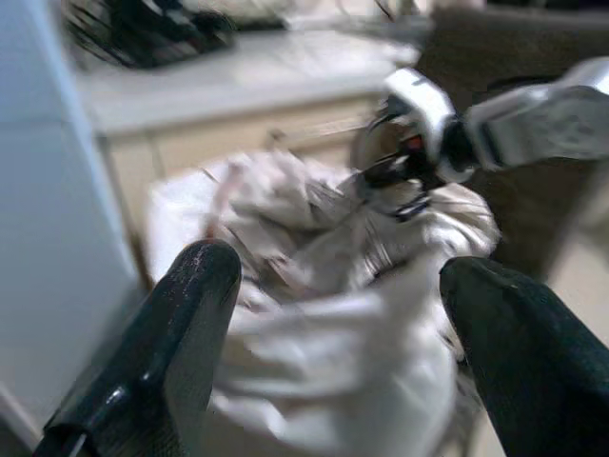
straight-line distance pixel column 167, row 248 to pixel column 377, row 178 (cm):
21.6
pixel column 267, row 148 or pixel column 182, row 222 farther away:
pixel column 267, row 148
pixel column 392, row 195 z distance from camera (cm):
36.9
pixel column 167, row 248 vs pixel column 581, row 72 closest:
pixel column 581, row 72
